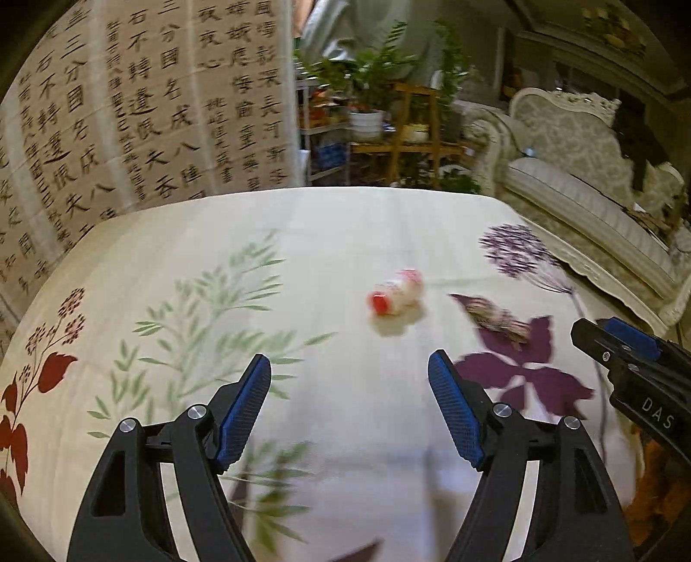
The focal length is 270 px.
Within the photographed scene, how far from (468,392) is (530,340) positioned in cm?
13.5

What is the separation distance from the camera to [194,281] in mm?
221

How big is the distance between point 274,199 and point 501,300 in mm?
298

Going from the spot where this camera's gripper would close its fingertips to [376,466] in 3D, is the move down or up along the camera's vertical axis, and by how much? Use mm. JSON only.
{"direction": "down", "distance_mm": 60}

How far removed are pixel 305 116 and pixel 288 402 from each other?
121.6cm

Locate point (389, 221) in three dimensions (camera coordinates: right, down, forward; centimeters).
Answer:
(4.5, -7.7, 28.9)

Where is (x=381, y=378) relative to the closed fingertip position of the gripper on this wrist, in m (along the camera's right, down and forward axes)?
(0.021, 0.020, 0.028)

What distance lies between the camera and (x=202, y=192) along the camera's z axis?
0.748m

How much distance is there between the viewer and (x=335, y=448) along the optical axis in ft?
0.416

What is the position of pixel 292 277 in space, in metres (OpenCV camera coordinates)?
(-0.049, -0.011, 0.224)

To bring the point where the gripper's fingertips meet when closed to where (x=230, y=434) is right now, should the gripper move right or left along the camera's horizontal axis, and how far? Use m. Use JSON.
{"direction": "left", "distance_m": 0.036}

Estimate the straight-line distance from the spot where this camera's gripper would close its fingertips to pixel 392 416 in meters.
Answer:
0.047

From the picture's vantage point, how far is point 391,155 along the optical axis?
3.382ft

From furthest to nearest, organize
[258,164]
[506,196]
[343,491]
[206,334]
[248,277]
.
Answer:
[506,196] → [258,164] → [248,277] → [206,334] → [343,491]

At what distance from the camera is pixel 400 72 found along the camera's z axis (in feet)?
3.464

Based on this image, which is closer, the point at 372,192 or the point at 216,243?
the point at 216,243

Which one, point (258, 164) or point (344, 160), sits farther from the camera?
point (344, 160)

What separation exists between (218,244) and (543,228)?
1.570 meters

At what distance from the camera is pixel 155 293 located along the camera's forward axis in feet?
0.685

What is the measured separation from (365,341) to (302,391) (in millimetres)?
55

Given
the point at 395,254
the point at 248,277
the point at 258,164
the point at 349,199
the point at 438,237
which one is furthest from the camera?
the point at 258,164

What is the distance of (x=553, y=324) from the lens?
181 millimetres

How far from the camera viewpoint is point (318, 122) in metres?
1.099

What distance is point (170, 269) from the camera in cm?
23.4

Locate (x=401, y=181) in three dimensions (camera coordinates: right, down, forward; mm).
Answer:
(267, -550, 1241)

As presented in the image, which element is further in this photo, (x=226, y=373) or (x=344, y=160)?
(x=344, y=160)

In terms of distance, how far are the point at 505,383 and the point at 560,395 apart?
5.1cm
